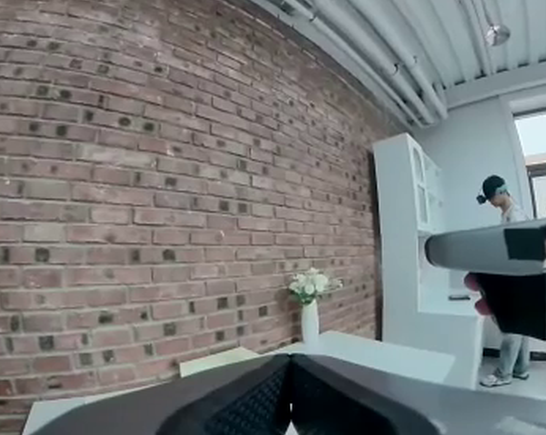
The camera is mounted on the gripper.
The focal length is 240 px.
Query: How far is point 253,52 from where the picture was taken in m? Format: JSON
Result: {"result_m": 1.06}
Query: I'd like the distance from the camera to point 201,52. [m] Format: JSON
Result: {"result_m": 0.88}
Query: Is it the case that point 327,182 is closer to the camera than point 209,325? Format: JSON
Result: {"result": false}
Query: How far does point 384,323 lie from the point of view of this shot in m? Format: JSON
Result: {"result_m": 1.38}
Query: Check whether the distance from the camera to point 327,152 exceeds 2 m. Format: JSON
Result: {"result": false}
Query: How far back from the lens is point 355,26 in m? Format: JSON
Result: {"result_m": 1.23}
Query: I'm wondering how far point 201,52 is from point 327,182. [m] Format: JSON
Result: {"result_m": 0.87}
